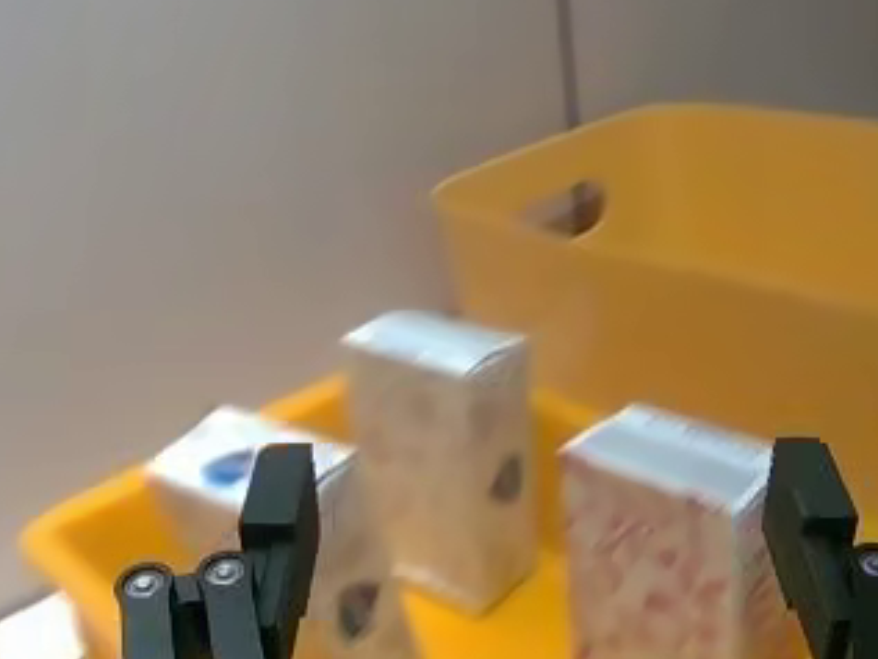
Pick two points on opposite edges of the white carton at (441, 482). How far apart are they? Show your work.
True size ≈ 10.7 cm
Edges: (434, 317), (447, 599)
Apparent size = √((447 − 434)² + (599 − 317)²) = 282 px
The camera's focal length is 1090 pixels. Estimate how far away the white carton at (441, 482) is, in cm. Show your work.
Depth = focal length × true size ÷ apparent size = 1090 × 10.7 ÷ 282 = 41.4 cm
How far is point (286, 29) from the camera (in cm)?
47.0
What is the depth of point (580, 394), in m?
0.484
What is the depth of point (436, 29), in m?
0.525
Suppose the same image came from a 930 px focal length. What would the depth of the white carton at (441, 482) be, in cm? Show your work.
Depth = focal length × true size ÷ apparent size = 930 × 10.7 ÷ 282 = 35.3 cm
